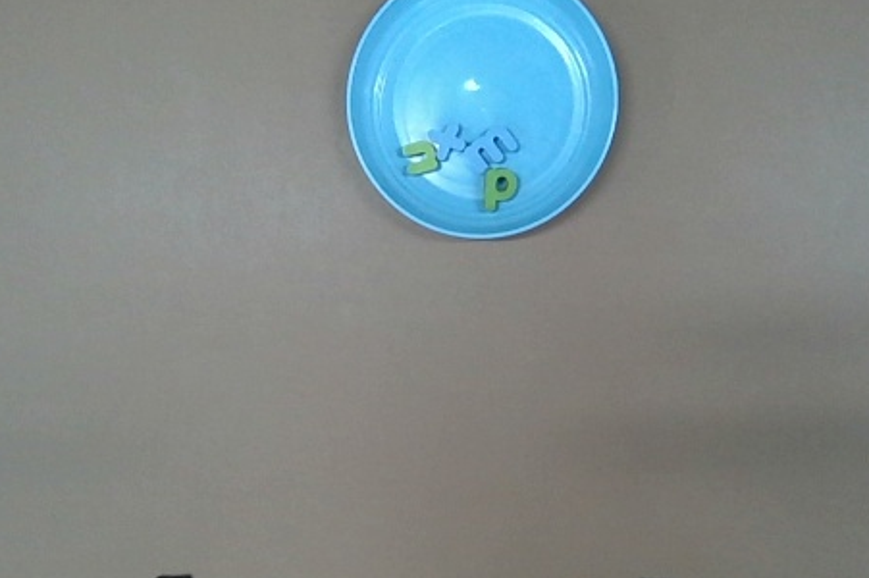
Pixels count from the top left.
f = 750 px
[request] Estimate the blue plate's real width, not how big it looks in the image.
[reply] 20.0 cm
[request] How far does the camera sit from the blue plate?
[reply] 56.6 cm
